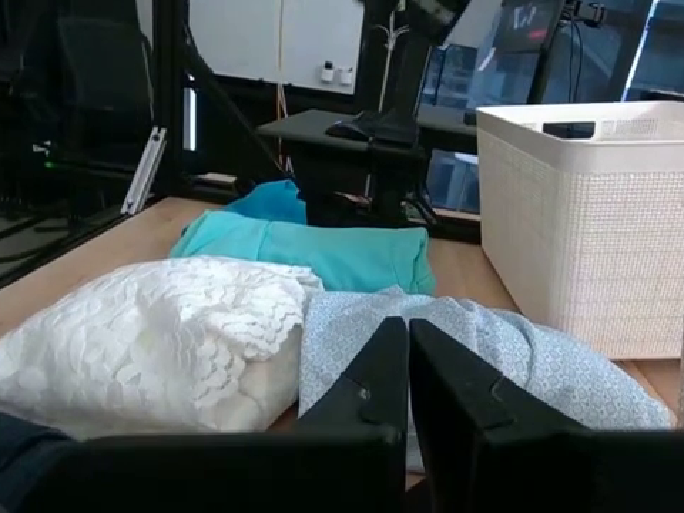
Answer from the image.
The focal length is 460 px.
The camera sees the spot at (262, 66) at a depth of 384.4 cm.
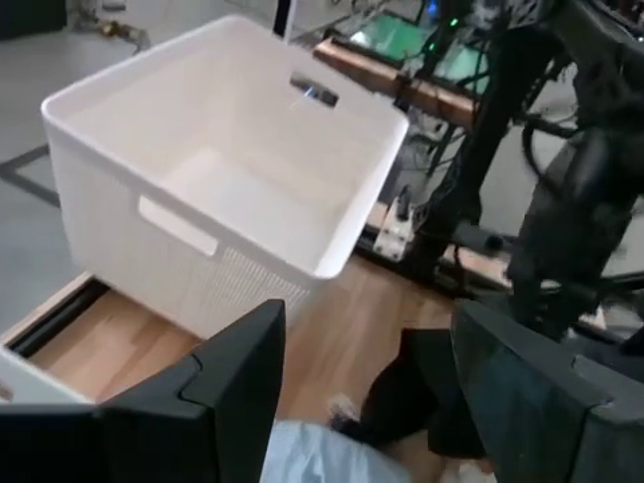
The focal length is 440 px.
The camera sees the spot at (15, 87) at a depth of 251.3 cm.
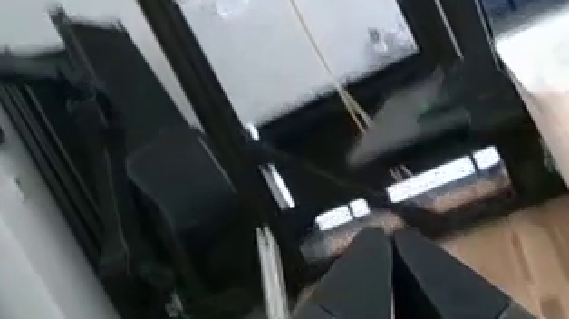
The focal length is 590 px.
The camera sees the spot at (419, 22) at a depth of 392.8 cm.
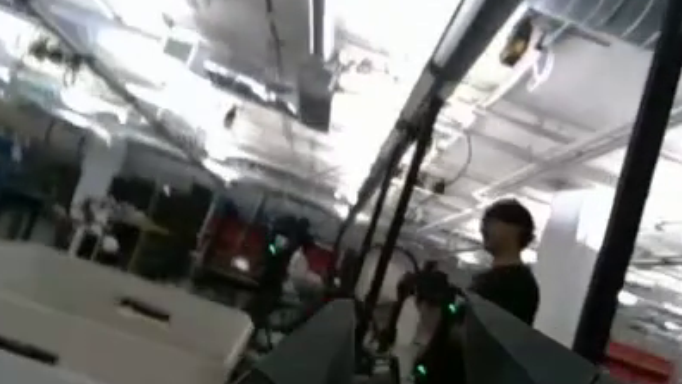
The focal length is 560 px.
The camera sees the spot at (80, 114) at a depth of 547.6 cm.
